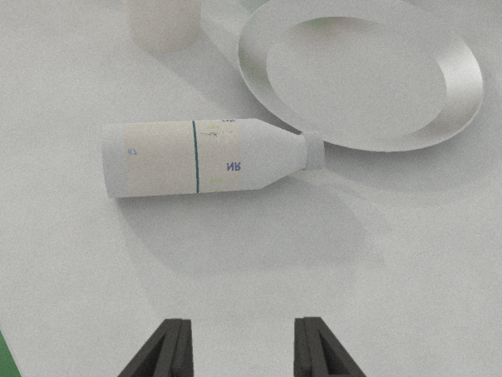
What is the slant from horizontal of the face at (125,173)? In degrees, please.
61
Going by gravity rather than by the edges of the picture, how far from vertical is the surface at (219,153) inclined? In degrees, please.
53
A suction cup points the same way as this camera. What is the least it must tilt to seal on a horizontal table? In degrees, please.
38
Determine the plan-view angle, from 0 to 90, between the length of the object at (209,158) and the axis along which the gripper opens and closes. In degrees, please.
7
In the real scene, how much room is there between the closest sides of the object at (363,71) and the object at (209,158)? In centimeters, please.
0.7
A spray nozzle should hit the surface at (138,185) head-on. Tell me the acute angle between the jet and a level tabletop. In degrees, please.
8
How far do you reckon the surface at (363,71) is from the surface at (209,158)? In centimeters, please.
21.5
